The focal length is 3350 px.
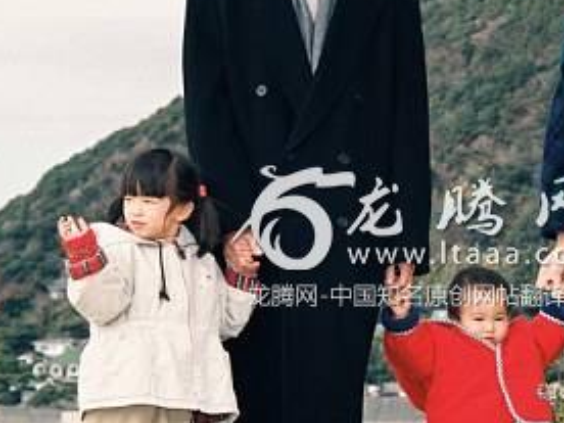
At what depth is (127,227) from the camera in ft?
30.3

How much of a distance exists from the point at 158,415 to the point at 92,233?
61 centimetres

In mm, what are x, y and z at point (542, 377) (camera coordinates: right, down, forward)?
(784, 498, 10062)

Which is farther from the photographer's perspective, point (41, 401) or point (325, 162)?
point (41, 401)

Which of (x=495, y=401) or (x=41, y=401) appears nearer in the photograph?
(x=495, y=401)

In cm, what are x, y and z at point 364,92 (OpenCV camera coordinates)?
(24, -34, 964)

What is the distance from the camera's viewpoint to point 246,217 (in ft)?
31.1

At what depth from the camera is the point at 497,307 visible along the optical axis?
9924 millimetres

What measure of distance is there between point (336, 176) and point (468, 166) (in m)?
38.4

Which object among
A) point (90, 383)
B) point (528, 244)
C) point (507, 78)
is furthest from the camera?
point (507, 78)

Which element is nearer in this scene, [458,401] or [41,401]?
[458,401]

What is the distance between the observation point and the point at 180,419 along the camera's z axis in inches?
364

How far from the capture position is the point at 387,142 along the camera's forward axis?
31.8 feet

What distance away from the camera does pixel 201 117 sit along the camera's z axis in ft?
31.6

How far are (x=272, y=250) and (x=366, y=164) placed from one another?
373 millimetres

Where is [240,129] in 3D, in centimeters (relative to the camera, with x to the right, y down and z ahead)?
(-12, -24, 966)

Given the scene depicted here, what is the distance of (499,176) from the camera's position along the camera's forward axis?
149 ft

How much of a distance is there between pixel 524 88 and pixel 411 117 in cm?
4592

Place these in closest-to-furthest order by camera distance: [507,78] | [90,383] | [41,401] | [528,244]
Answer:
[90,383]
[528,244]
[41,401]
[507,78]

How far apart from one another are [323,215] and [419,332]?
24.6 inches

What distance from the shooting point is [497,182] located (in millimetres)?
43455

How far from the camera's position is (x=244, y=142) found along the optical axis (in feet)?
31.6

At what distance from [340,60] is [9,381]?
116 feet
